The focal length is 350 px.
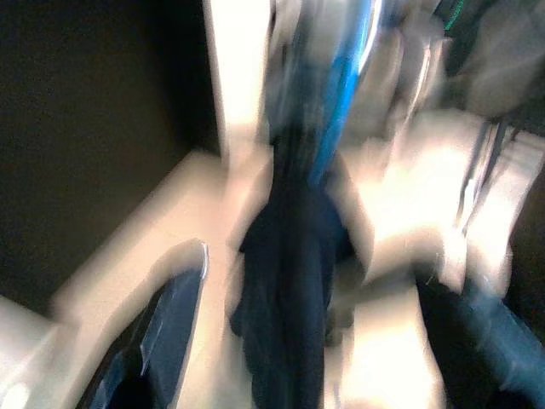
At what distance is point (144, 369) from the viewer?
2.66 inches

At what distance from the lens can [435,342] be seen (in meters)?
0.089

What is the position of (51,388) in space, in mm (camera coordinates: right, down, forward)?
(-557, 462, 854)

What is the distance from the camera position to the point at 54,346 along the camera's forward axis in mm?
860

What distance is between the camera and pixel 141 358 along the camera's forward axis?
70 mm

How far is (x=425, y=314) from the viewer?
0.319ft

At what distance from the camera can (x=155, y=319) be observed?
0.252ft

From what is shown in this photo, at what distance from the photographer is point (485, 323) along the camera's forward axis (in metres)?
0.075

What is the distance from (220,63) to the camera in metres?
0.994

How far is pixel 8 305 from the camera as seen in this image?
0.779 meters
